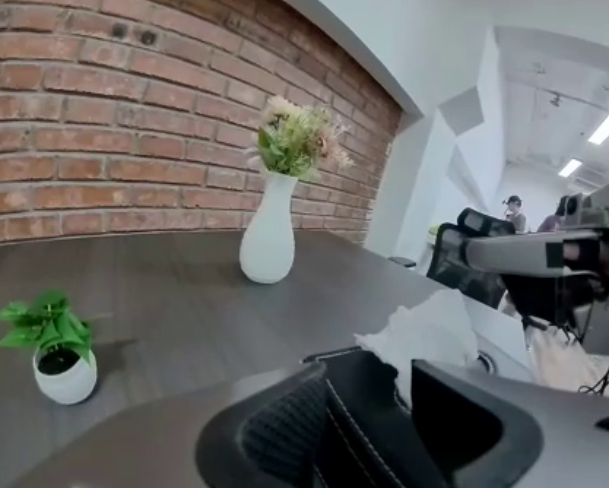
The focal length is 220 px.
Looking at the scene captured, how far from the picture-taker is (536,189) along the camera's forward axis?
2597 millimetres

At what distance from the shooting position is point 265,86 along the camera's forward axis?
1.864 ft

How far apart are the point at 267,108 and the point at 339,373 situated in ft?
1.216

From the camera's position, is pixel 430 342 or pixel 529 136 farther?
pixel 529 136

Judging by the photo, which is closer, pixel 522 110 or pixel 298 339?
pixel 298 339

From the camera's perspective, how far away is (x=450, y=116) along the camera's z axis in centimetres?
89.4

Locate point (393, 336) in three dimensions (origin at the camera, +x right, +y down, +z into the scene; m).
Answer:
(0.068, 0.075, 0.156)

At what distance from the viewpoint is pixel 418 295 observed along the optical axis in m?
0.479

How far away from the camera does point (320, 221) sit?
0.900m

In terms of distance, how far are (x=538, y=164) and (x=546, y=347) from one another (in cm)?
351.8

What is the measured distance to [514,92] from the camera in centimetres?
173.3

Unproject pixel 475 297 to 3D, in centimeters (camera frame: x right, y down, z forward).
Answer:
(86.0, 27.4, 87.6)

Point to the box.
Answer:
(377, 469)

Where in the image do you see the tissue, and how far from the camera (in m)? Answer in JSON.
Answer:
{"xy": [435, 332], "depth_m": 0.159}

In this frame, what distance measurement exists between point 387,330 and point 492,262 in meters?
0.102

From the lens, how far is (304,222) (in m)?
0.851

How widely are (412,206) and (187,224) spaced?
94.3 cm

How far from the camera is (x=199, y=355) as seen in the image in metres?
0.233

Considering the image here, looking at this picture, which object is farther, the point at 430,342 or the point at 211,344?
the point at 211,344
